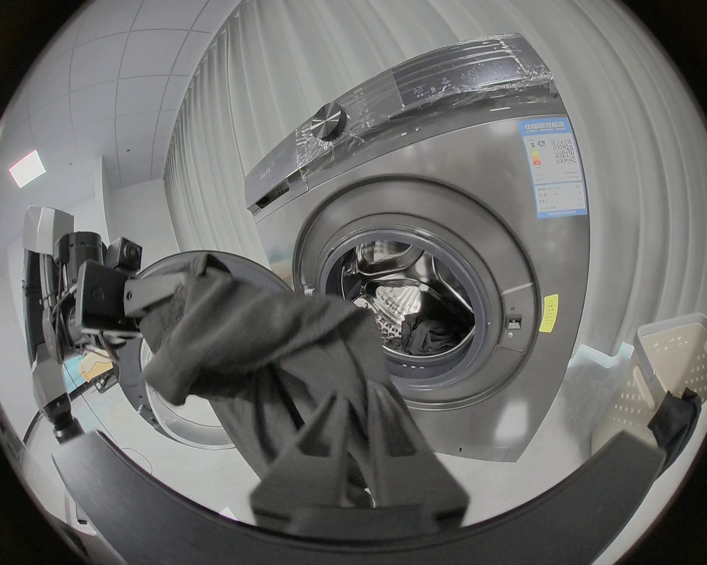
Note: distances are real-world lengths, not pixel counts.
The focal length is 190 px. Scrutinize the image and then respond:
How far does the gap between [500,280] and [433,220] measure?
118 mm

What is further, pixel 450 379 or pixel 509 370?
pixel 450 379

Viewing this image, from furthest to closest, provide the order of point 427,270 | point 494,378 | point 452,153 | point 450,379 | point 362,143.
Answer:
point 427,270
point 450,379
point 494,378
point 362,143
point 452,153

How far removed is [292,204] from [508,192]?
1.107 ft

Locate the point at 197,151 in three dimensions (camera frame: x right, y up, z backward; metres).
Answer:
(-1.505, 1.252, -1.273)

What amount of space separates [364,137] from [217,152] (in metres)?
1.58

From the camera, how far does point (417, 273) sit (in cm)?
56.6

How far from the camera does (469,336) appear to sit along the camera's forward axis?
0.33 m

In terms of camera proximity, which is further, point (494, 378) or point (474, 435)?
point (474, 435)

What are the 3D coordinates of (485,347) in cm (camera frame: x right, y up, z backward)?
(19.8, -9.9, -24.7)

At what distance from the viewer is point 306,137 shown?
262mm

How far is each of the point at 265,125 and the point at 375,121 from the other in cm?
97.3

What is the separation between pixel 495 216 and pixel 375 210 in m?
0.16

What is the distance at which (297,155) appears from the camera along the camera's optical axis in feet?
0.92

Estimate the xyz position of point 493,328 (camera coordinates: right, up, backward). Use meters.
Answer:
(0.198, -0.066, -0.232)

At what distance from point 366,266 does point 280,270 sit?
12.61 inches

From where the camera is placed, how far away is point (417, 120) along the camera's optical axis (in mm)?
178

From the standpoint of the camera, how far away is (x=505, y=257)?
0.20 m

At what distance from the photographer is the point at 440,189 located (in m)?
0.21

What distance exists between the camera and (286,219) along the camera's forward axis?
0.36 metres

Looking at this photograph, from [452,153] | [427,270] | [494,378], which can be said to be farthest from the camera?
[427,270]

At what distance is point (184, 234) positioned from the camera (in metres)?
2.28

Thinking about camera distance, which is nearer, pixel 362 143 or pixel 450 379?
pixel 362 143
